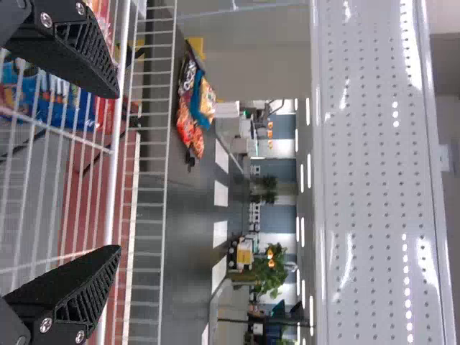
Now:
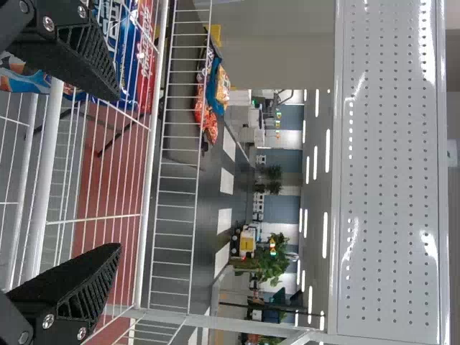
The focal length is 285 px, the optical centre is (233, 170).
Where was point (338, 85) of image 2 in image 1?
[317, 94]
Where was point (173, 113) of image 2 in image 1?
[152, 129]
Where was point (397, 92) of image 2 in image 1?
[381, 99]
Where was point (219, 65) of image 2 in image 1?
[202, 78]
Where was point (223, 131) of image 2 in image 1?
[215, 143]
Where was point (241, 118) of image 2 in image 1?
[233, 129]
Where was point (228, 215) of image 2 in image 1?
[224, 227]
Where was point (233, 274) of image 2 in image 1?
[231, 289]
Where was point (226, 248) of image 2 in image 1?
[223, 261]
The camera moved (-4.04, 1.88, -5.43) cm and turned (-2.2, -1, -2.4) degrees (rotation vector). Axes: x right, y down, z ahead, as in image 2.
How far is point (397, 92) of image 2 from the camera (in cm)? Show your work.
Same point in image 1: (381, 99)
Lens distortion: small
Corrected for the turn = (381, 99) rotated by (2.2, 1, 2.4) degrees = (392, 93)
Disparity in x = 392 - 397 = -5 px, too small to triangulate
Estimated depth ≈ 49.5 cm
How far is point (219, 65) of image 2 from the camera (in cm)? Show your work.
Same point in image 1: (202, 78)
Lens distortion: small
Corrected for the turn = (202, 78) rotated by (2.2, 1, 2.4) degrees = (211, 65)
Disparity in x = 211 - 219 = -8 px, too small to triangulate
Estimated depth ≈ 153.3 cm
